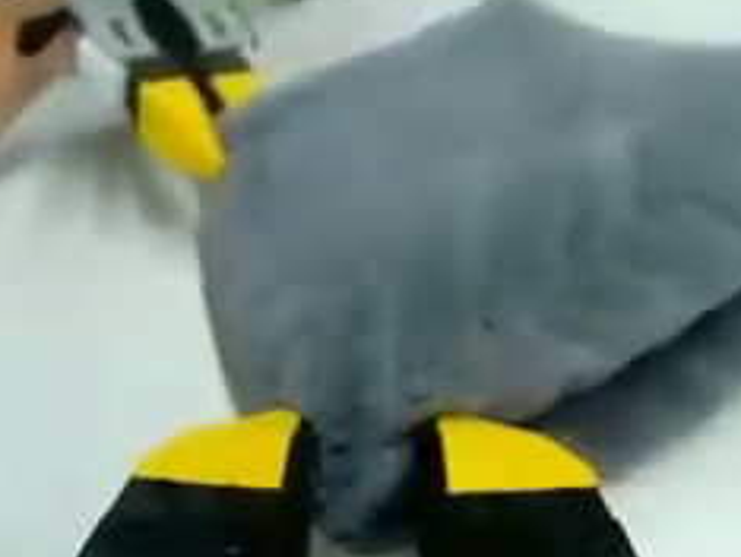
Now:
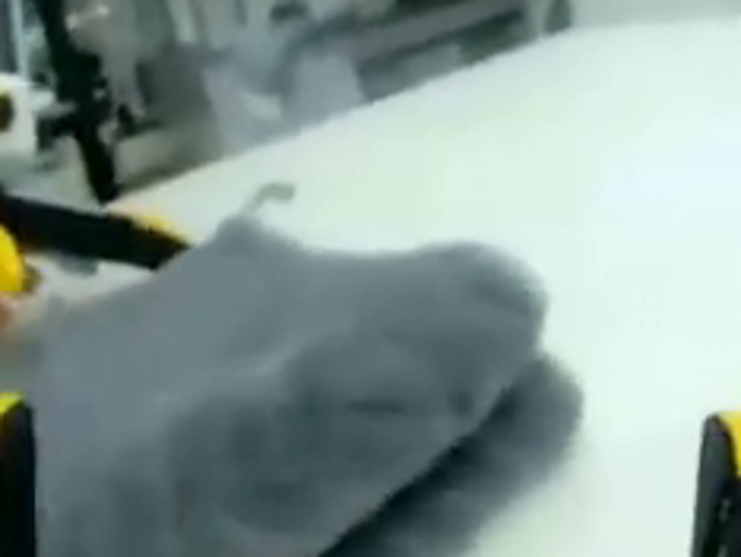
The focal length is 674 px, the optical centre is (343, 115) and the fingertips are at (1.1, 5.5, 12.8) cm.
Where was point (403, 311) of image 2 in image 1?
out of view
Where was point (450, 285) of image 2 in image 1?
out of view
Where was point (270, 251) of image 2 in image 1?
[555, 27]
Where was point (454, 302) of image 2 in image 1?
out of view
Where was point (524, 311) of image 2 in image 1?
out of view
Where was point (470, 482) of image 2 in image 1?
out of view
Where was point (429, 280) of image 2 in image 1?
out of view
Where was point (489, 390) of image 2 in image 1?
out of view
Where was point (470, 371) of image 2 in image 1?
out of view
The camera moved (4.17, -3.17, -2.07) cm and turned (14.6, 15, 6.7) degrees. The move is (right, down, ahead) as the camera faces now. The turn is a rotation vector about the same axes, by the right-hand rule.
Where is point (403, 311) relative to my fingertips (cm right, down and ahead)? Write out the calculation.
Match in image 1: out of view, so can't triangulate
Depth by eye ≈ 16.9 cm
Right of the camera ≈ 1.6 cm
Down from the camera ≈ 5.1 cm
From the fingertips = (right, down, depth) − fingertips = (1.6, 5.1, 16.9) − (1.1, 5.5, 12.8) = (0.5, -0.4, 4.1) cm
Between the fingers? no
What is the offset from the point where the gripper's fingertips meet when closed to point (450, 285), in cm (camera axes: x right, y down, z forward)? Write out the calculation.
Match in image 1: out of view, so can't triangulate
Depth by eye ≈ 17.3 cm
Right of the camera = (x − centre x) × depth ÷ focal length = (450 − 343) × 17.3 ÷ 674 = 2.7 cm
Down from the camera = (y − centre y) × depth ÷ focal length = (285 − 115) × 17.3 ÷ 674 = 4.4 cm
From the fingertips = (right, down, depth) − fingertips = (2.7, 4.4, 17.3) − (1.1, 5.5, 12.8) = (1.6, -1.1, 4.5) cm
Between the fingers? no
